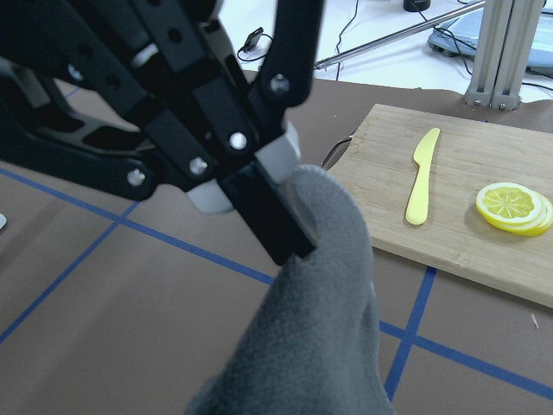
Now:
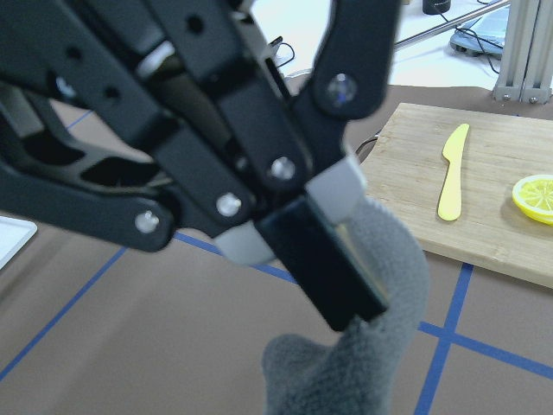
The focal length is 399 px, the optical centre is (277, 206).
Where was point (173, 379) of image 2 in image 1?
[141, 378]
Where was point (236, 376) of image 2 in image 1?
[204, 375]
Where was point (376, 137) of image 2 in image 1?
[350, 138]
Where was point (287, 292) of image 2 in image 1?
[257, 292]
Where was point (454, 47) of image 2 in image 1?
[432, 47]
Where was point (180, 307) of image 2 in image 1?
[150, 305]
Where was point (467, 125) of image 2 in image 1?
[437, 130]
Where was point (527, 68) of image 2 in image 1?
[497, 75]
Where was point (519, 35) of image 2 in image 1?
[491, 43]
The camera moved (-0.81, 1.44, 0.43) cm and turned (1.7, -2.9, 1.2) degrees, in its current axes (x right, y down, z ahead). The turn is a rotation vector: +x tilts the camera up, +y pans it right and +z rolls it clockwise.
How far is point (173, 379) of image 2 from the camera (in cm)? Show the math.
Same point in image 1: (141, 378)
Lens distortion: small
Without the rotation = (141, 378) rotated by (-1.7, 2.9, -1.2) degrees = (165, 392)
Parallax in y = 392 - 379 = 13 px
Pixels from centre = 392 - 206 = 186 px
Depth = (focal length · move down - pixels from centre · move ahead) / parallax = (399 · 1.44 - 186 · 0.43) / 13 = (574.56 - 79.98) / 13 = 494.58 / 13 = 38.0 cm
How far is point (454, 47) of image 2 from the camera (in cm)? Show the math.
Same point in image 1: (432, 47)
Lens distortion: small
Without the rotation = (432, 47) rotated by (-1.7, 2.9, -1.2) degrees = (450, 54)
Parallax in y = 54 - 47 = 7 px, too small to triangulate
Depth ≈ 93.4 cm
